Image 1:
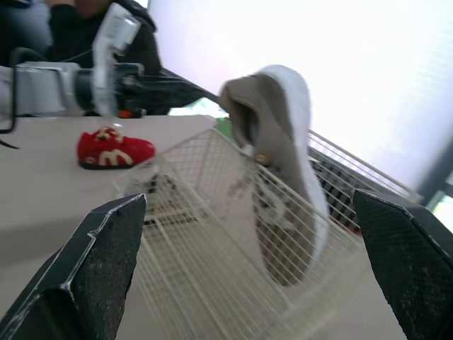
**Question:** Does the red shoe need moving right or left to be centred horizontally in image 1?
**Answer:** right

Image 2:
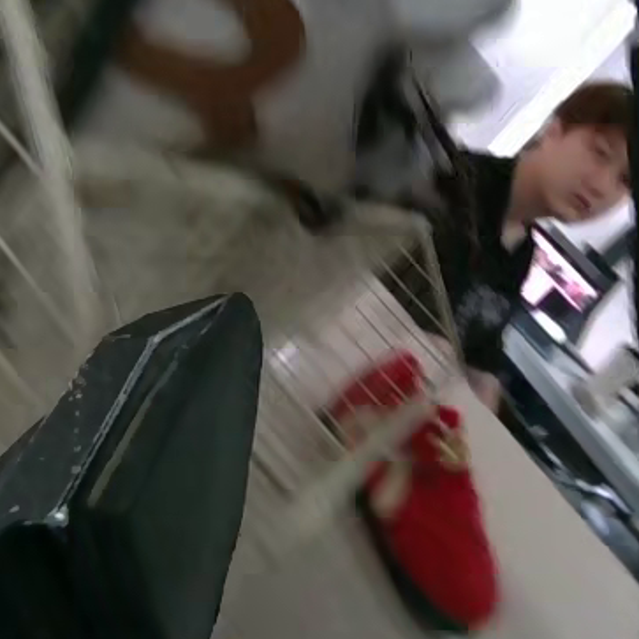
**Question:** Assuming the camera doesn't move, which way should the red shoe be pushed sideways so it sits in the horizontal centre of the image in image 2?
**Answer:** left

